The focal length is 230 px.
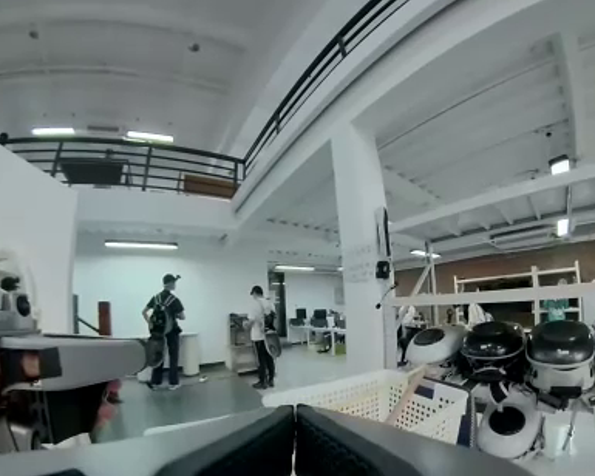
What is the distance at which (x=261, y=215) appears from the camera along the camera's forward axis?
10.338 ft

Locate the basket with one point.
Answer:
[390,396]

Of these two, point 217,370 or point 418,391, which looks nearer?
point 418,391

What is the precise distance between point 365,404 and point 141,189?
12.550ft

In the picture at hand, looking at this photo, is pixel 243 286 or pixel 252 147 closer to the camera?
pixel 252 147

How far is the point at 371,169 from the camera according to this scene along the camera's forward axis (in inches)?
60.69

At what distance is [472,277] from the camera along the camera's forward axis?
14.787ft

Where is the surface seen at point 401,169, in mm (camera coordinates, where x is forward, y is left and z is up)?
(2537, -1151, 803)

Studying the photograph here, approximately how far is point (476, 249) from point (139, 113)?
8.18 meters

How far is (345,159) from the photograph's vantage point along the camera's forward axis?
156.0 cm

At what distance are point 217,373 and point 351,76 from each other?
4.51 m

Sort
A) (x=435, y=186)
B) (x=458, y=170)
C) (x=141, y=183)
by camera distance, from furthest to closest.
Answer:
(x=141, y=183) → (x=435, y=186) → (x=458, y=170)

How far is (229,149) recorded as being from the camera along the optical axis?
196.85 inches

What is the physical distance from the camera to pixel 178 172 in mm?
3745

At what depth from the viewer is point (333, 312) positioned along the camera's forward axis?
5.37 m

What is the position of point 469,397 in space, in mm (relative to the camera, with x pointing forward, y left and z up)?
(565, -595, -513)

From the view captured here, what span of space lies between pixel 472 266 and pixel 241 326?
5.18 meters

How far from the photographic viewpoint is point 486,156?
2.13 metres
